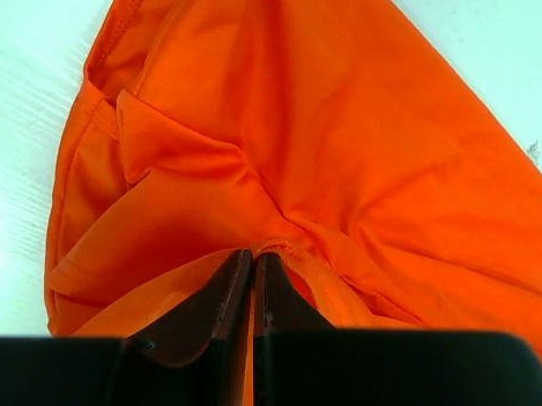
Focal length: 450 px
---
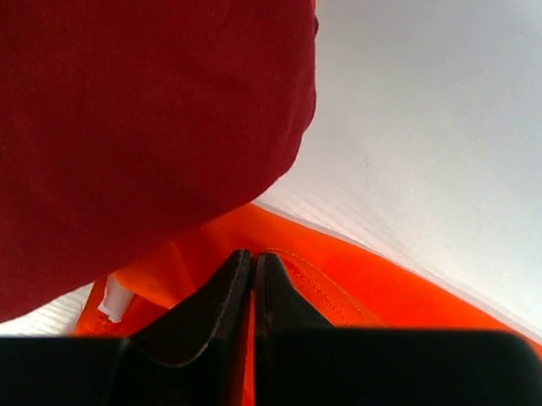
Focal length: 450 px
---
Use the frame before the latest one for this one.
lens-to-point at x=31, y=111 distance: 0.232m
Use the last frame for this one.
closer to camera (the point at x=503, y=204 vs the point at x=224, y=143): The point at x=224, y=143
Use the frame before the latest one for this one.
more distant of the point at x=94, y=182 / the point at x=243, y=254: The point at x=94, y=182
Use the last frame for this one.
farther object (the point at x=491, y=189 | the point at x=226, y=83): The point at x=491, y=189
